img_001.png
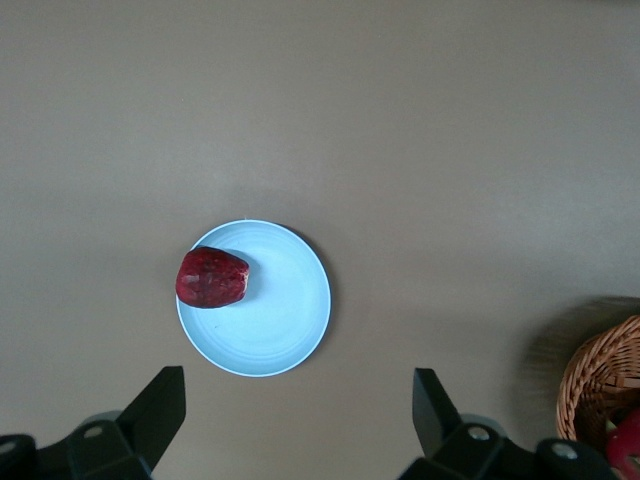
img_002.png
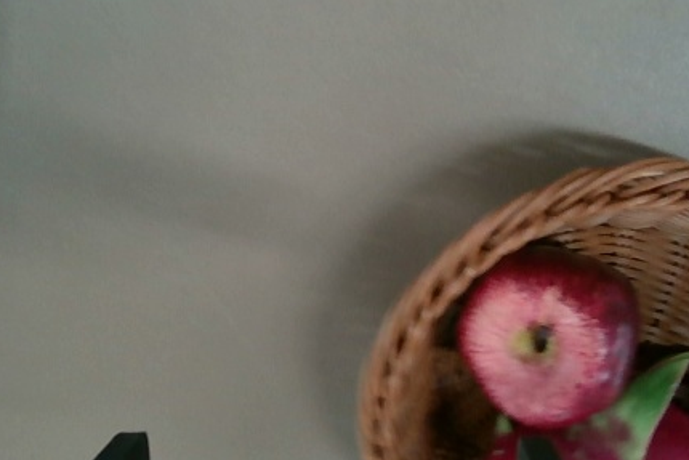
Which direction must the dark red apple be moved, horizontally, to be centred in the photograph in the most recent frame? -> left
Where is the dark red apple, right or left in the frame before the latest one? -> left
